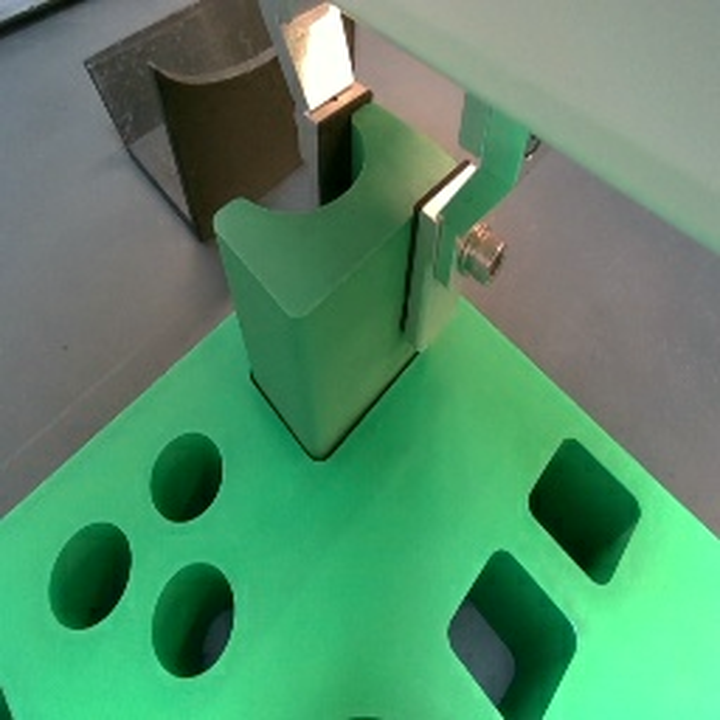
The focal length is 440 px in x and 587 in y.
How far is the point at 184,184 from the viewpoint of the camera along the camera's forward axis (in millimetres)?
221

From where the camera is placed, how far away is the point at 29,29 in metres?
0.327

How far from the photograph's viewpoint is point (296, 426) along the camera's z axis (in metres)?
0.134

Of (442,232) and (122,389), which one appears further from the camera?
(122,389)

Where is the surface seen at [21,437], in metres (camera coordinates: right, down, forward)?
(-0.144, 0.024, 0.190)

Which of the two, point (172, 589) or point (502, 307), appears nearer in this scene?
point (172, 589)

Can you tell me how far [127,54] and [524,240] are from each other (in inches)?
9.80

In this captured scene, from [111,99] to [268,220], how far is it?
21.2 centimetres

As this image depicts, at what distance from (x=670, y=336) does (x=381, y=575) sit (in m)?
0.197

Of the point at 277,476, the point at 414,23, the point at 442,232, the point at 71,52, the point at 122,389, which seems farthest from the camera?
the point at 71,52

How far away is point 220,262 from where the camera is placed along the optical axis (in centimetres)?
23.6

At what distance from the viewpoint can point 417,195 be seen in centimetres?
11.5

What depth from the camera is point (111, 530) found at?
0.129 m

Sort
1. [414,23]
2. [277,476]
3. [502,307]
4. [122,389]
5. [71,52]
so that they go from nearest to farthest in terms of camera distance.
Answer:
[414,23], [277,476], [122,389], [502,307], [71,52]

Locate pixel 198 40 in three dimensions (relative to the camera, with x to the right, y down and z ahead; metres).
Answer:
(-0.099, -0.156, 0.281)

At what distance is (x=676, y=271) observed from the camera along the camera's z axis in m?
0.247

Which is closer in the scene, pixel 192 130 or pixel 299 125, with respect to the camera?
pixel 299 125

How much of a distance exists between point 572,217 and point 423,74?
0.443 ft

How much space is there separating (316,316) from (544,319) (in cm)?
16.6

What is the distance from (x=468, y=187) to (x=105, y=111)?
28.2cm

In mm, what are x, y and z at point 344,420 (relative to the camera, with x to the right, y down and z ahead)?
(-2, 13, 137)

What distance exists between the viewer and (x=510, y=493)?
0.136 metres

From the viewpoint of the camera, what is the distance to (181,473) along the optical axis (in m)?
0.150
